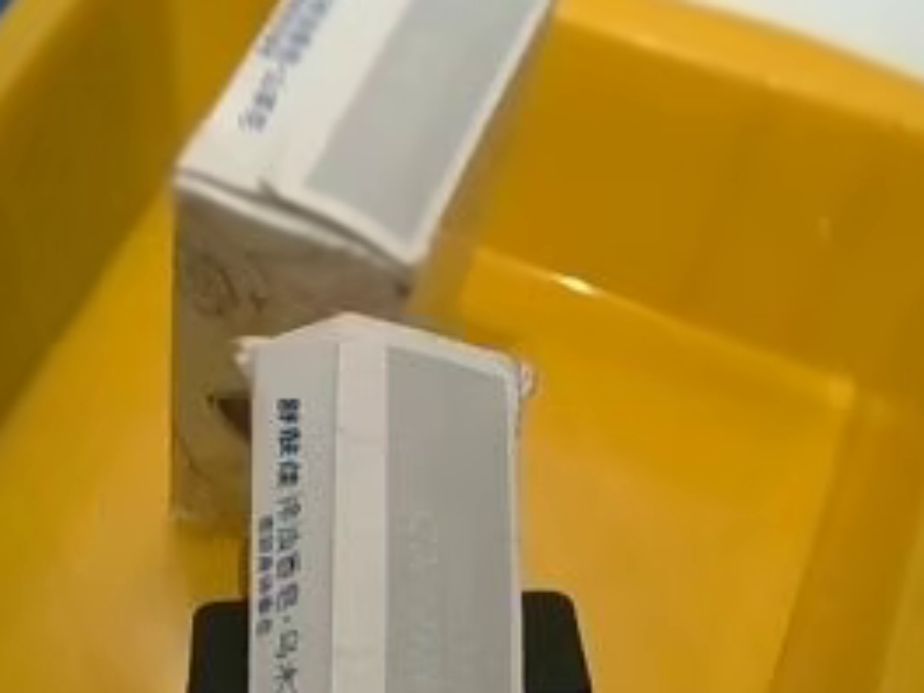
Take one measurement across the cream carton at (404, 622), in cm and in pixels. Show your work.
Physical size ≈ 2.9 cm
Endpoints: (253, 632), (519, 616)
Size in the image = √((519 - 253)² + (632 - 616)²) = 266 px
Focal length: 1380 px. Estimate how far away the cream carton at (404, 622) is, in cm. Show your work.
Distance from the camera = focal length · physical size / size in the image = 1380 · 2.9 / 266 = 15.0 cm
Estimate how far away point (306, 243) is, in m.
0.173
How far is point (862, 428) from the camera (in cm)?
27.2
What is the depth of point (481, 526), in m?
0.156
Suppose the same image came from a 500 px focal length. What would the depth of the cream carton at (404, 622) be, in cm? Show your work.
Distance from the camera = focal length · physical size / size in the image = 500 · 2.9 / 266 = 5.5 cm
